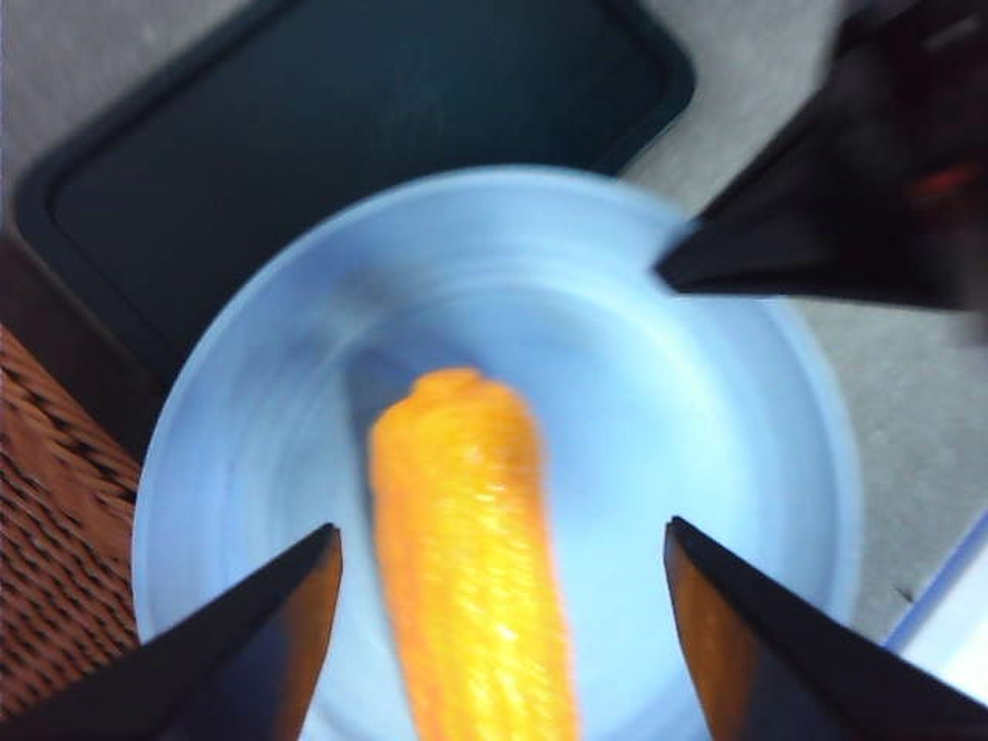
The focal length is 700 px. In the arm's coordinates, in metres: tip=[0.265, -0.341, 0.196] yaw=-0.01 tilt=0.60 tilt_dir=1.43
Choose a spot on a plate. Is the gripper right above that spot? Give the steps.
Plate: pixel (690, 408)
Where the gripper would land: (473, 541)
Error right in the picture ≈ 0.088 m
Error up in the picture ≈ 0.053 m
Picture right, in the arm's axes = (cos(yaw), sin(yaw)) = (cos(-0.01), sin(-0.01)) = (1.000, -0.010)
Picture up, in the arm's axes = (-sin(yaw), cos(yaw)) = (0.010, 1.000)
Move = error right · picture right + error up · picture up = 0.088 · (1.000, -0.010) + 0.053 · (0.010, 1.000) = (0.089, 0.052) m
Target = tip + move = (0.265, -0.341) + (0.089, 0.052) = (0.354, -0.289) m
Distance to move = √(0.089² + 0.052²) = 0.103 m
Lined up (within 0.02 m)? 0.103 ≥ 0.02, so no
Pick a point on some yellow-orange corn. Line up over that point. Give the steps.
Yellow-orange corn: pixel (502, 605)
Where the gripper would land: (473, 541)
Error right in the picture ≈ 0.005 m
Error up in the picture ≈ -0.018 m
Picture right, in the arm's axes = (cos(yaw), sin(yaw)) = (cos(-0.01), sin(-0.01)) = (1.000, -0.010)
Picture up, in the arm's axes = (-sin(yaw), cos(yaw)) = (0.010, 1.000)
Move = error right · picture right + error up · picture up = 0.005 · (1.000, -0.010) + (-0.018) · (0.010, 1.000) = (0.005, -0.018) m
Target = tip + move = (0.265, -0.341) + (0.005, -0.018) = (0.270, -0.359) m
Distance to move = √(0.005² + (-0.018)²) = 0.019 m
Lined up already (within 0.02 m)? 0.019 < 0.02, so yes
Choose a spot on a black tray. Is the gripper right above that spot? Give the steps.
Black tray: pixel (314, 104)
Where the gripper would land: (473, 541)
Error right in the picture ≈ -0.072 m
Error up in the picture ≈ 0.191 m
Picture right, in the arm's axes = (cos(yaw), sin(yaw)) = (cos(-0.01), sin(-0.01)) = (1.000, -0.010)
Picture up, in the arm's axes = (-sin(yaw), cos(yaw)) = (0.010, 1.000)
Move = error right · picture right + error up · picture up = -0.072 · (1.000, -0.010) + 0.191 · (0.010, 1.000) = (-0.070, 0.192) m
Target = tip + move = (0.265, -0.341) + (-0.070, 0.192) = (0.195, -0.149) m
Distance to move = √((-0.070)² + 0.192²) = 0.204 m
Lined up (within 0.02 m)? 0.204 ≥ 0.02, so no
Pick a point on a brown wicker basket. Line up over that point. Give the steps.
Brown wicker basket: pixel (53, 571)
Where the gripper would land: (473, 541)
Error right in the picture ≈ -0.156 m
Error up in the picture ≈ -0.010 m
Picture right, in the arm's axes = (cos(yaw), sin(yaw)) = (cos(-0.01), sin(-0.01)) = (1.000, -0.010)
Picture up, in the arm's axes = (-sin(yaw), cos(yaw)) = (0.010, 1.000)
Move = error right · picture right + error up · picture up = -0.156 · (1.000, -0.010) + (-0.010) · (0.010, 1.000) = (-0.156, -0.008) m
Target = tip + move = (0.265, -0.341) + (-0.156, -0.008) = (0.109, -0.349) m
Distance to move = √((-0.156)² + (-0.008)²) = 0.156 m
Lined up already (within 0.02 m)? 0.156 ≥ 0.02, so no
